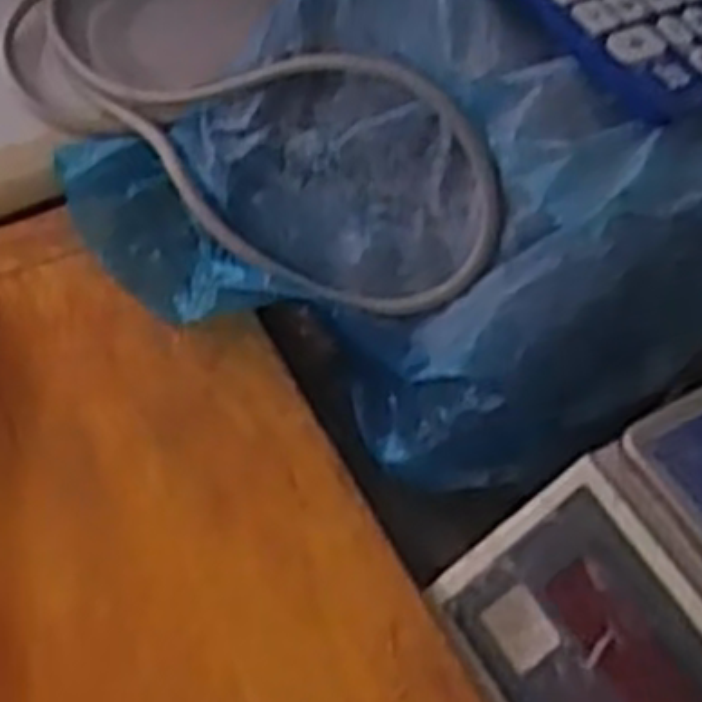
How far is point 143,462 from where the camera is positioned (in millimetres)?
569

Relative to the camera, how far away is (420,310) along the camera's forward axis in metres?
0.589

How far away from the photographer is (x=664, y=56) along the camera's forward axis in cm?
55.9

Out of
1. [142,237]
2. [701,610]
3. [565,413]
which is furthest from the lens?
[142,237]

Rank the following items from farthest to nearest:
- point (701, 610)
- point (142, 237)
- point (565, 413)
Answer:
1. point (142, 237)
2. point (565, 413)
3. point (701, 610)

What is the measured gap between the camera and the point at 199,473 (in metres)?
0.572

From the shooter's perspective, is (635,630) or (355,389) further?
(355,389)

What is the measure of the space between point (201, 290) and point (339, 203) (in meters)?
0.076

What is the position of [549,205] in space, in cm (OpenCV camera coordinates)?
(8.1, -6.1, 55.4)

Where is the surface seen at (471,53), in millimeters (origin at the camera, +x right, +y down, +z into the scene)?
(53, -131, 578)

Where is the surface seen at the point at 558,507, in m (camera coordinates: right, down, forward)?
(0.080, 0.060, 0.544)

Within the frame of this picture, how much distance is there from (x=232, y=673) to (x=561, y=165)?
0.244 metres

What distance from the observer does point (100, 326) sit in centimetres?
60.1

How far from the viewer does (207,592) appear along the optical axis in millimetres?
544

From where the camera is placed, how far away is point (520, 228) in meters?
0.562

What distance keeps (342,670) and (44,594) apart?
12.1 cm

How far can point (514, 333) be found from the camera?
1.763 ft

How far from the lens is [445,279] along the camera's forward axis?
0.591m

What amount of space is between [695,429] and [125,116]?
0.325 meters

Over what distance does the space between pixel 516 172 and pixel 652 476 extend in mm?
136

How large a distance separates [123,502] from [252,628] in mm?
75

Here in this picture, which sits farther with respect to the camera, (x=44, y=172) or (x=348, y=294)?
(x=44, y=172)

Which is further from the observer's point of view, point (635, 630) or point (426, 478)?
point (426, 478)
